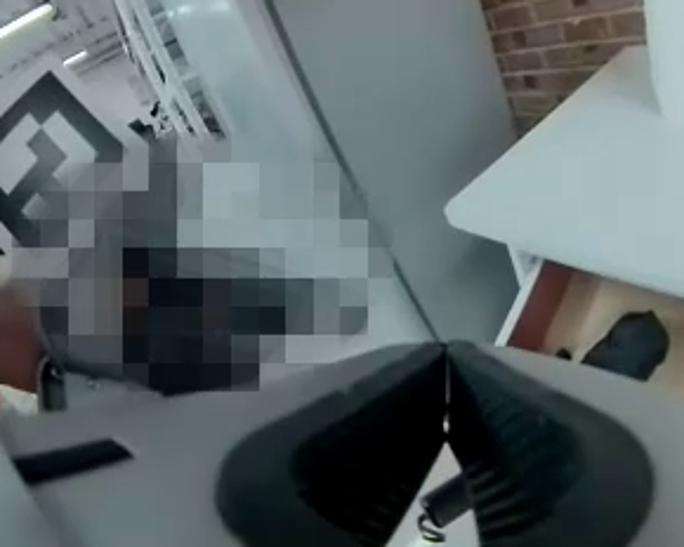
I'd like the distance from the camera to the umbrella seen at (630, 340). (Unit: metres) Format: JSON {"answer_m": 0.308}
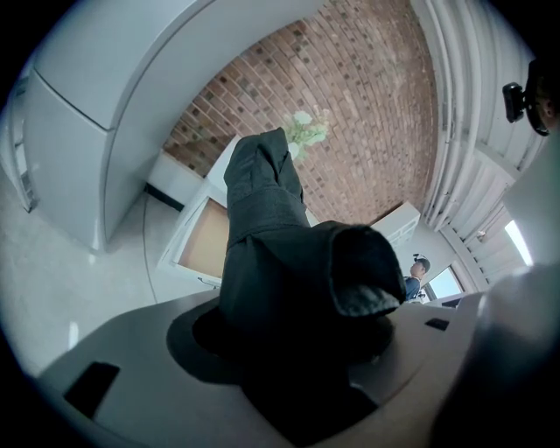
I'd like the distance from the camera to the spot at pixel (187, 131). (Unit: metres) Format: JSON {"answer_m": 0.596}
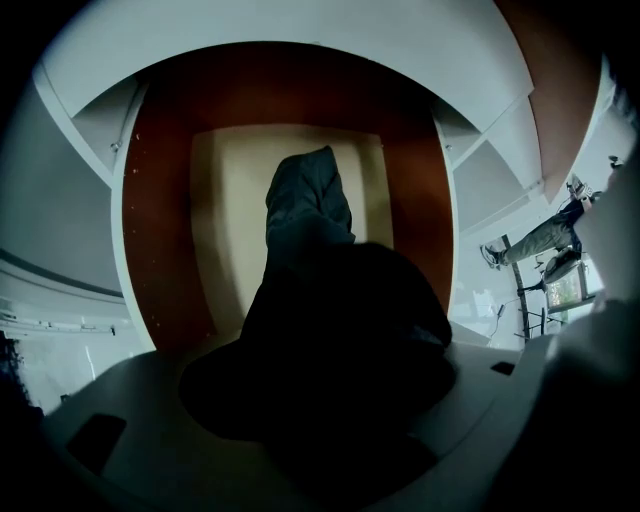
I'd like the distance from the camera to the spot at pixel (381, 230). (Unit: metres) Format: JSON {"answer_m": 0.216}
